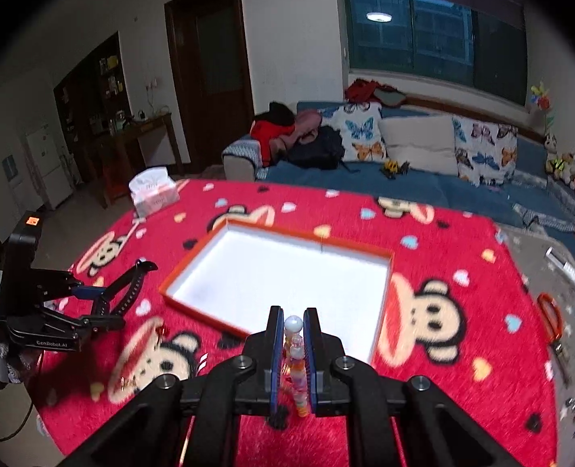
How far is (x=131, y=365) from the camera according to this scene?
0.246 meters

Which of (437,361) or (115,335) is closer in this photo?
(437,361)

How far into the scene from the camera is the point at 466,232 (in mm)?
404

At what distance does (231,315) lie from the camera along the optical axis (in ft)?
1.025

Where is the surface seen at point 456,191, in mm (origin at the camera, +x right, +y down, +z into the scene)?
(1027, -271, 1242)

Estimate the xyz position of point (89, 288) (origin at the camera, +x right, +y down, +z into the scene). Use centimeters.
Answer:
(-24.6, 6.4, 22.9)

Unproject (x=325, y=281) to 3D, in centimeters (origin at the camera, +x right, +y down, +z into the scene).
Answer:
(5.4, 6.9, 34.8)

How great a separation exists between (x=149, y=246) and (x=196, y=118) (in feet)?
8.113

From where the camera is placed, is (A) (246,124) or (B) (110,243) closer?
(B) (110,243)

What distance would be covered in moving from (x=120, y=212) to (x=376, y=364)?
278.9 centimetres

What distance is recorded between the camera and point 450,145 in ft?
4.754

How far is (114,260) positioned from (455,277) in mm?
643

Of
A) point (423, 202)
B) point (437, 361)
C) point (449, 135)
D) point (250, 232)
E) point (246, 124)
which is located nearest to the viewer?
point (437, 361)

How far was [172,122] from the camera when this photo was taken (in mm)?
2377

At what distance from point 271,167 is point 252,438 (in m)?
1.540

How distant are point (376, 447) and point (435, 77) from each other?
2.903 m

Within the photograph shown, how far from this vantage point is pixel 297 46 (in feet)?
5.328

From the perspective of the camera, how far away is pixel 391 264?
1.098 ft

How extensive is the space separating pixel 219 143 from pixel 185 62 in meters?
1.054

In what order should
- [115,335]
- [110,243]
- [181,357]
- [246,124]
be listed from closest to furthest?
1. [181,357]
2. [115,335]
3. [110,243]
4. [246,124]

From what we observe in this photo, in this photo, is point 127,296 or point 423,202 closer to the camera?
point 127,296

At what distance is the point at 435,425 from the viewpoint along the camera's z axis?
1.71 inches

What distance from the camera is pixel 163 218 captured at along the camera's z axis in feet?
1.784
